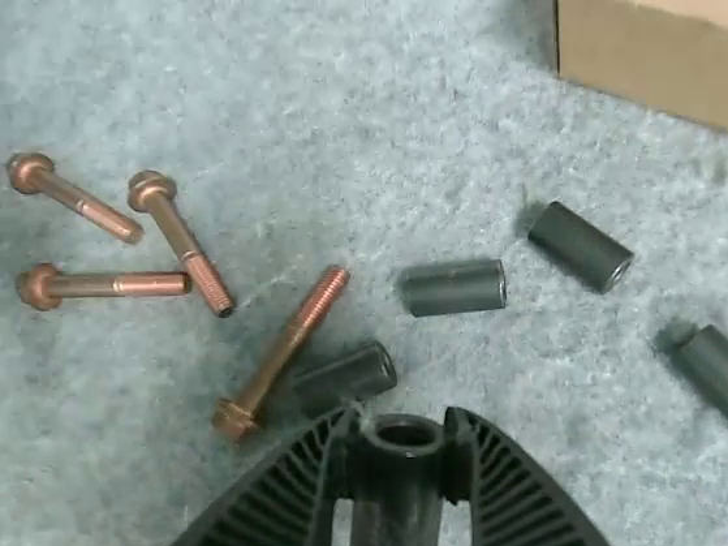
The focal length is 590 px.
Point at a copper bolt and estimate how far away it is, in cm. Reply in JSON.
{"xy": [236, 417], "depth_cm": 20.9}
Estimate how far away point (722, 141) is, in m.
0.213
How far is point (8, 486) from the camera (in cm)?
23.5
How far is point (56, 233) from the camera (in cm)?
27.0
